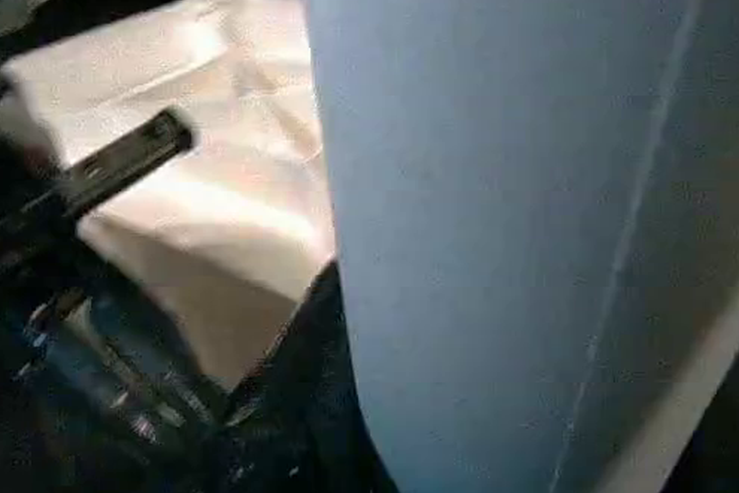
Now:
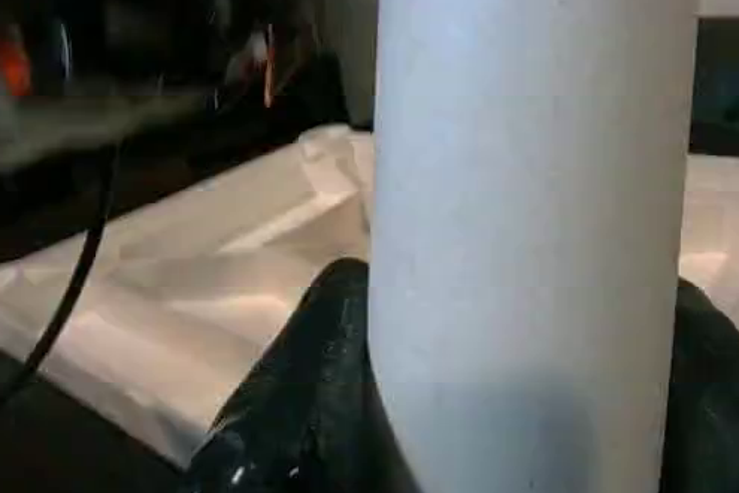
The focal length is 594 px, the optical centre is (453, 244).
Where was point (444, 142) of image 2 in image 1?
out of view
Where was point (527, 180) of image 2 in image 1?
out of view
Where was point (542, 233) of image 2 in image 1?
out of view
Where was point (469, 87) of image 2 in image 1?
out of view
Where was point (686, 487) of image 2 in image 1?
on the gripper
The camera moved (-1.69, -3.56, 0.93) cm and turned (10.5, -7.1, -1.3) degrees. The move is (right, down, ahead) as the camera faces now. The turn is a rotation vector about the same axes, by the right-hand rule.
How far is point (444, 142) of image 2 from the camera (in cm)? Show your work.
Match in image 1: out of view, so can't triangulate
Depth by eye ≈ 6.8 cm
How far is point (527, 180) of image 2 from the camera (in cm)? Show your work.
Match in image 1: out of view, so can't triangulate
Depth by eye ≈ 6.5 cm
